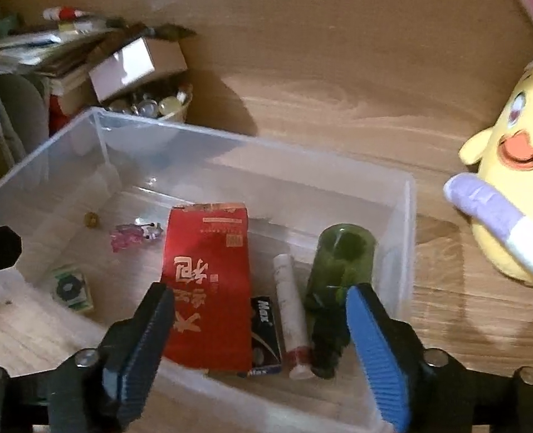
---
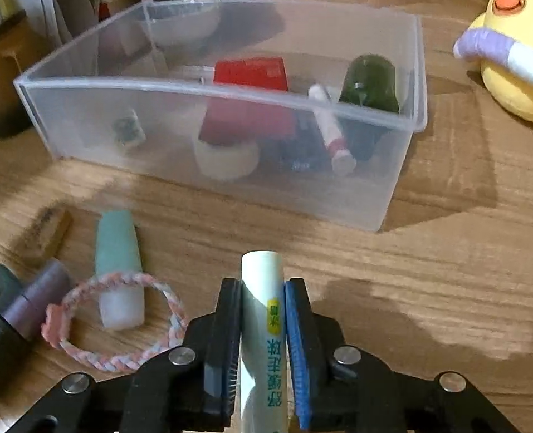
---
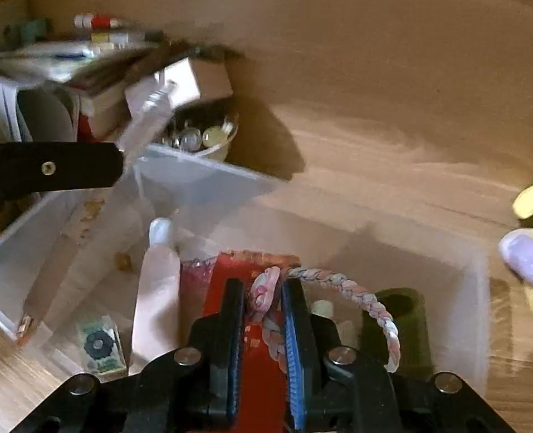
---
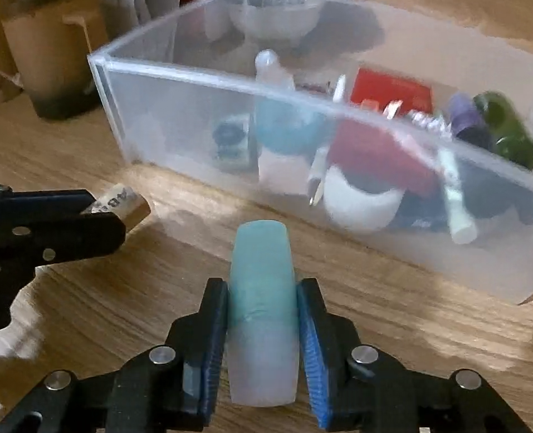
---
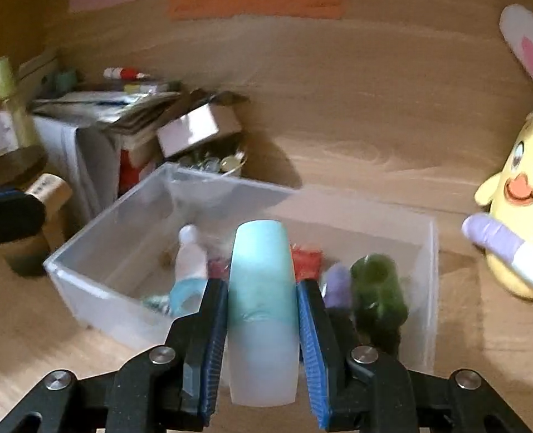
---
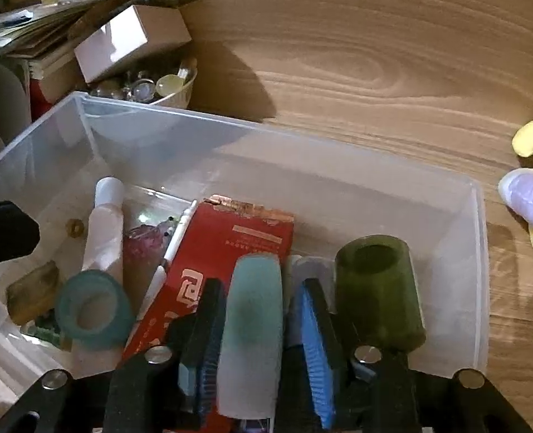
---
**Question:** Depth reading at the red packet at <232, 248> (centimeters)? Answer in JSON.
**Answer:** {"answer_cm": 17.7}

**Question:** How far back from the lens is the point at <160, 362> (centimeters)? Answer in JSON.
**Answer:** {"answer_cm": 7.5}

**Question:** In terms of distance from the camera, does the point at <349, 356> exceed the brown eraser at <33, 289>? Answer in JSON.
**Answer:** {"answer": false}

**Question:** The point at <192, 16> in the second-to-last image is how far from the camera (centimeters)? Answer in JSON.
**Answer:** {"answer_cm": 35.4}

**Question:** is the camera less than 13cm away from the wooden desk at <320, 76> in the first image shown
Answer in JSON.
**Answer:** {"answer": false}

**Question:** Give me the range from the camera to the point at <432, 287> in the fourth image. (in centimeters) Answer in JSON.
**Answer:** {"answer_cm": 15.1}

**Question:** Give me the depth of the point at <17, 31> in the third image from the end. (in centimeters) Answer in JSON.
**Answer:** {"answer_cm": 18.4}

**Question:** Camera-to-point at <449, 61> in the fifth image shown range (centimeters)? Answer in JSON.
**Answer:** {"answer_cm": 29.6}

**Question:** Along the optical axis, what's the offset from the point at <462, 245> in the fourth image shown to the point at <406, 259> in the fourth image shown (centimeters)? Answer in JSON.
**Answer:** {"answer_cm": 2.6}

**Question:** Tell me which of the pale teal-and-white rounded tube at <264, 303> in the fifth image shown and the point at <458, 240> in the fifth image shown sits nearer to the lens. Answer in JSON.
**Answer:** {"answer": "pale teal-and-white rounded tube at <264, 303> in the fifth image shown"}

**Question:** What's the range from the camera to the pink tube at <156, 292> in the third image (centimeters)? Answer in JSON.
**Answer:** {"answer_cm": 21.3}

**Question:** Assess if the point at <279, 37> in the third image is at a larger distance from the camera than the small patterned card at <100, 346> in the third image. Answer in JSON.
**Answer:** {"answer": true}

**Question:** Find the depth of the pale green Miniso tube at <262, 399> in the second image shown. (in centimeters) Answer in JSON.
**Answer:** {"answer_cm": 9.6}

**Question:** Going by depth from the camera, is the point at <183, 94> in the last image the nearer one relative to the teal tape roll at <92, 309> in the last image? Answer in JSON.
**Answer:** {"answer": false}

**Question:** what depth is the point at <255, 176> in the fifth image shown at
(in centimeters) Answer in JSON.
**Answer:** {"answer_cm": 44.8}

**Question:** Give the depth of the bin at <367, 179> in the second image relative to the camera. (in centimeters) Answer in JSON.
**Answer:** {"answer_cm": 15.4}

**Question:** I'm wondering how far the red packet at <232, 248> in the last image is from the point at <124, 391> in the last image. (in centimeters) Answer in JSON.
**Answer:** {"answer_cm": 11.6}

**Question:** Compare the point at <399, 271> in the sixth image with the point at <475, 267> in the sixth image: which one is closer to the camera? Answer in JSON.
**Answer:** {"answer": "point at <475, 267> in the sixth image"}

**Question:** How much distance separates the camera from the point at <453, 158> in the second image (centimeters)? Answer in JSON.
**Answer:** {"answer_cm": 21.5}

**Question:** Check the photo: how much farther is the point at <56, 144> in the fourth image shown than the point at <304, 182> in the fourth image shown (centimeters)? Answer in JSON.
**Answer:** {"answer_cm": 7.9}

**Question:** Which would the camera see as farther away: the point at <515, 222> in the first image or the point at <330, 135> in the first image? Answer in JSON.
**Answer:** {"answer": "point at <330, 135> in the first image"}

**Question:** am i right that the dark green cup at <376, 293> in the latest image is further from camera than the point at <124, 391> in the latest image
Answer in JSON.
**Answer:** {"answer": true}

